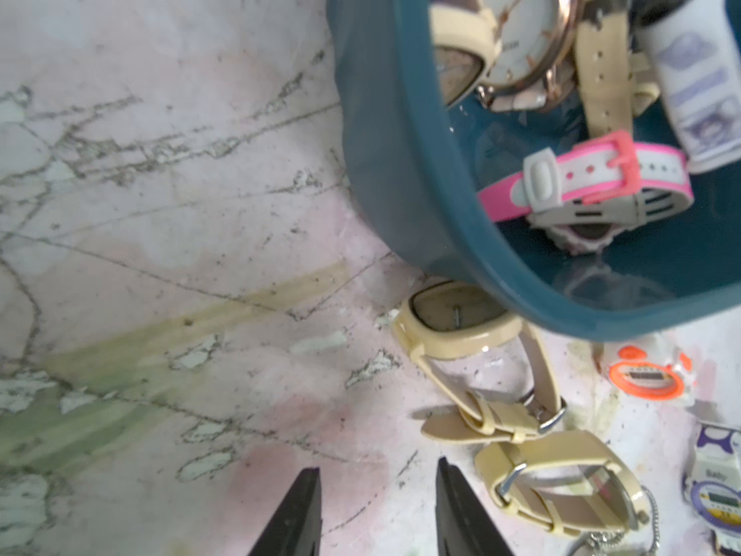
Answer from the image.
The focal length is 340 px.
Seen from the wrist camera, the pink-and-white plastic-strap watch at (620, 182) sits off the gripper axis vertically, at 7.1 cm up.
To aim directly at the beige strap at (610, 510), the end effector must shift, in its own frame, down.
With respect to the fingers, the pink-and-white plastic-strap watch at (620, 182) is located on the right.
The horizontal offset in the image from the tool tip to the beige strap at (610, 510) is 10.2 cm right.
